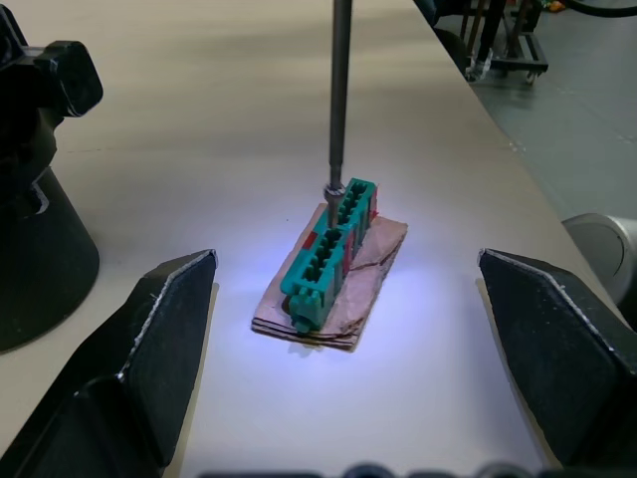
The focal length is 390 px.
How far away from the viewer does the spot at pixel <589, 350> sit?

63 millimeters

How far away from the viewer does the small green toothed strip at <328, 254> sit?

99 millimeters

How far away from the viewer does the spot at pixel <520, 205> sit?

130 millimeters

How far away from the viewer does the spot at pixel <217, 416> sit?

84 millimeters

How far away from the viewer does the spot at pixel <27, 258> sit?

88 millimeters

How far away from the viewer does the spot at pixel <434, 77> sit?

207 millimeters

